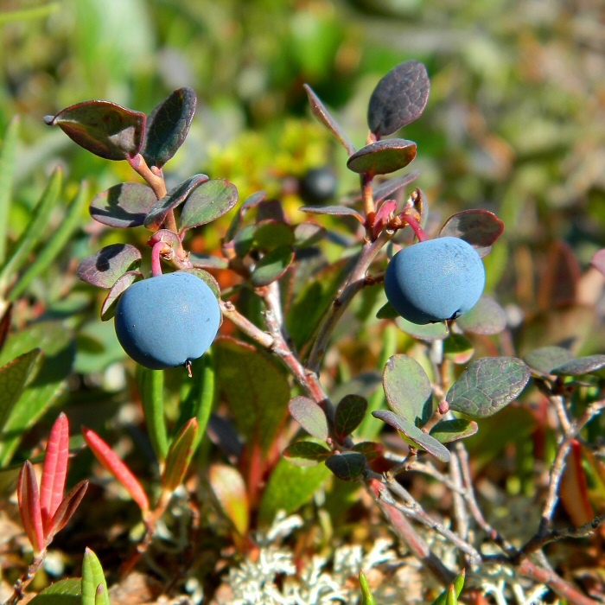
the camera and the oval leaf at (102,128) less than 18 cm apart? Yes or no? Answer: yes
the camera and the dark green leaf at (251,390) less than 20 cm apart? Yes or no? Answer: yes
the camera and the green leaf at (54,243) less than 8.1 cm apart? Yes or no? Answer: no
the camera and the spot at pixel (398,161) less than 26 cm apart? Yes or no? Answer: yes
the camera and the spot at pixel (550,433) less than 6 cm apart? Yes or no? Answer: no
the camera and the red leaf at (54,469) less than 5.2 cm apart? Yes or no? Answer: no
